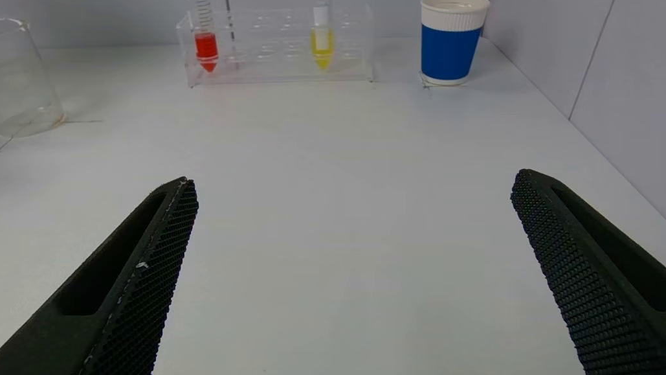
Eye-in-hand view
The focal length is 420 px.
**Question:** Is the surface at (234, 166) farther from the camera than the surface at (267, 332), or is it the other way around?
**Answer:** surface at (234, 166)

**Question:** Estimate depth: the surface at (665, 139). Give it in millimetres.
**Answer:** 330

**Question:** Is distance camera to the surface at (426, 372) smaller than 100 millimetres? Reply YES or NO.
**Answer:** NO

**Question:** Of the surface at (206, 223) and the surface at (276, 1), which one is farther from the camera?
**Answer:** surface at (276, 1)

